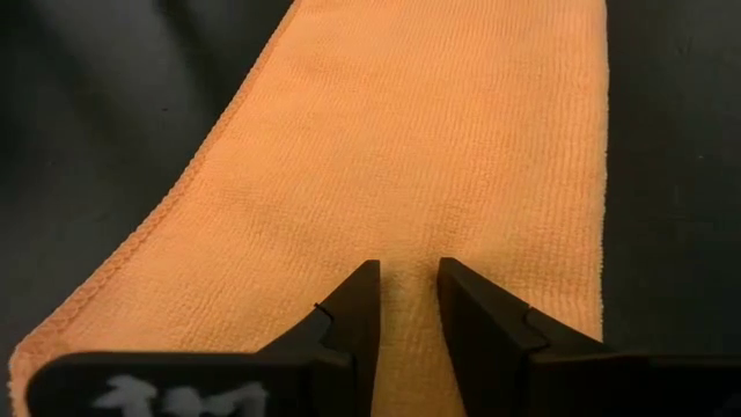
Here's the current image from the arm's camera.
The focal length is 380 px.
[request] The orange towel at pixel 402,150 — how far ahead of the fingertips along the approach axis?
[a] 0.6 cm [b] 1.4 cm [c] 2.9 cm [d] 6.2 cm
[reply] c
